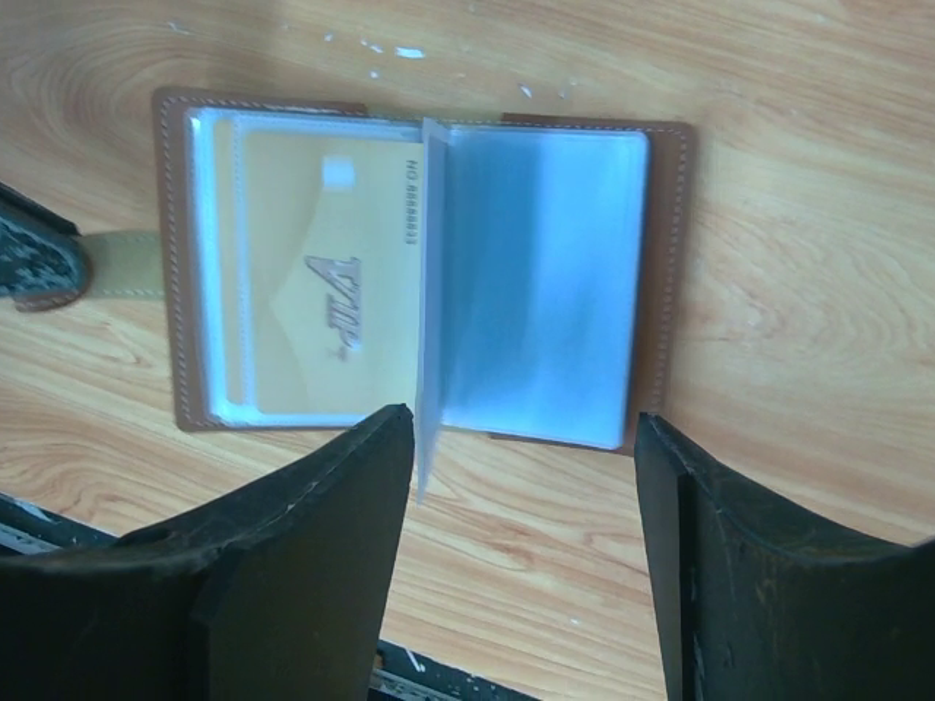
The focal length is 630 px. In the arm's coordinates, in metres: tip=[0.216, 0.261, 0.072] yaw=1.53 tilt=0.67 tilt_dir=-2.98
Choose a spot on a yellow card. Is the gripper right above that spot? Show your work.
Yellow card: at (320, 292)
Where the gripper would land: (553, 369)
Offset right in the picture ≈ -0.068 m
Offset up in the picture ≈ 0.025 m
Picture right, in the arm's axes = (cos(yaw), sin(yaw)) = (cos(1.53), sin(1.53)) = (0.041, 0.999)
Picture up, in the arm's axes = (-sin(yaw), cos(yaw)) = (-0.999, 0.041)
Move = offset right × picture right + offset up × picture up = -0.068 × (0.041, 0.999) + 0.025 × (-0.999, 0.041) = (-0.028, -0.067) m
New position = tip + move = (0.216, 0.261) + (-0.028, -0.067) = (0.188, 0.194) m
Distance to move = √((-0.028)² + (-0.067)²) = 0.073 m
Lined up (within 0.02 m)? 0.073 ≥ 0.02, so no
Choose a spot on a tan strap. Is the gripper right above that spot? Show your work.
Tan strap: at (116, 263)
Where the gripper would land: (553, 369)
Offset right in the picture ≈ -0.161 m
Offset up in the picture ≈ 0.032 m
Picture right, in the arm's axes = (cos(yaw), sin(yaw)) = (cos(1.53), sin(1.53)) = (0.041, 0.999)
Picture up, in the arm's axes = (-sin(yaw), cos(yaw)) = (-0.999, 0.041)
Move = offset right × picture right + offset up × picture up = -0.161 × (0.041, 0.999) + 0.032 × (-0.999, 0.041) = (-0.039, -0.160) m
New position = tip + move = (0.216, 0.261) + (-0.039, -0.160) = (0.177, 0.101) m
Distance to move = √((-0.039)² + (-0.160)²) = 0.165 m
Lined up (within 0.02 m)? 0.165 ≥ 0.02, so no
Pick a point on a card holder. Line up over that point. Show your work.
Card holder: at (671, 278)
Where the gripper would land: (553, 369)
Offset right in the picture ≈ 0.036 m
Offset up in the picture ≈ 0.027 m
Picture right, in the arm's axes = (cos(yaw), sin(yaw)) = (cos(1.53), sin(1.53)) = (0.041, 0.999)
Picture up, in the arm's axes = (-sin(yaw), cos(yaw)) = (-0.999, 0.041)
Move = offset right × picture right + offset up × picture up = 0.036 × (0.041, 0.999) + 0.027 × (-0.999, 0.041) = (-0.025, 0.037) m
New position = tip + move = (0.216, 0.261) + (-0.025, 0.037) = (0.191, 0.298) m
Distance to move = √((-0.025)² + 0.037²) = 0.045 m
Lined up before moving (within 0.02 m)? 0.045 ≥ 0.02, so no
